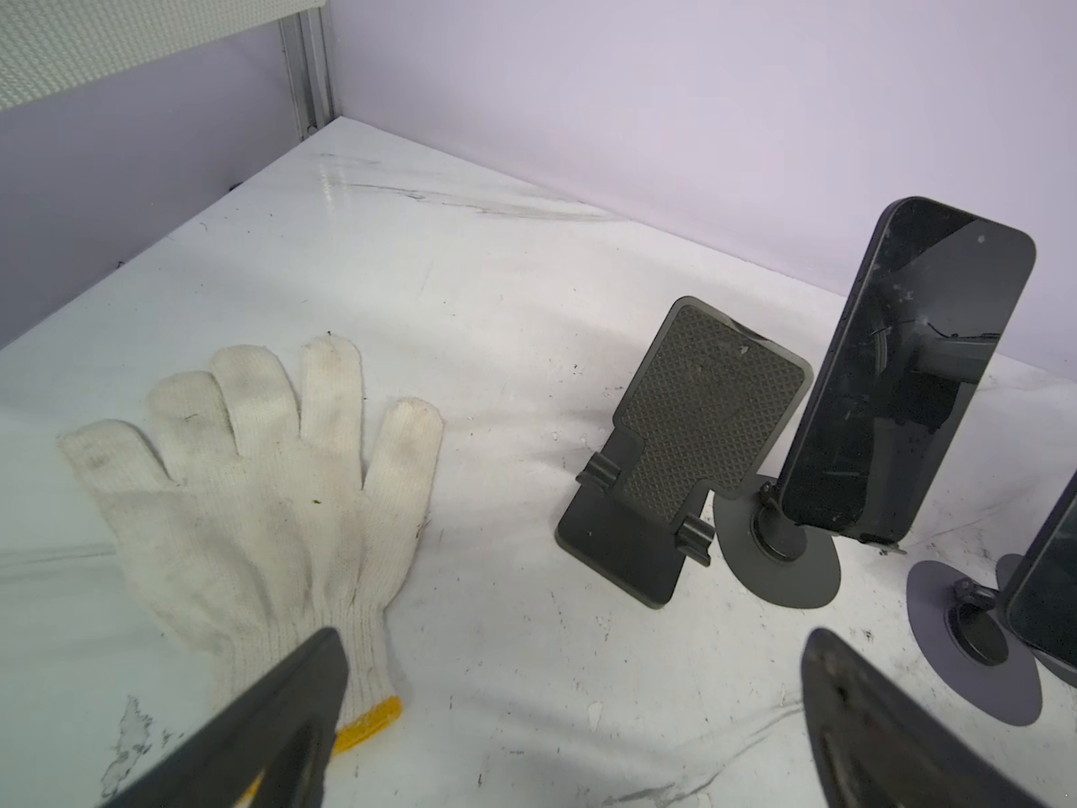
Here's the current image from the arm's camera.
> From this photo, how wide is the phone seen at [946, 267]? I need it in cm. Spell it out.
Seven centimetres.
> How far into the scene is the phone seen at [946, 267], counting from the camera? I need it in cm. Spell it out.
Twenty centimetres.
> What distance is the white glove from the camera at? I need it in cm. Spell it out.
Twenty centimetres.
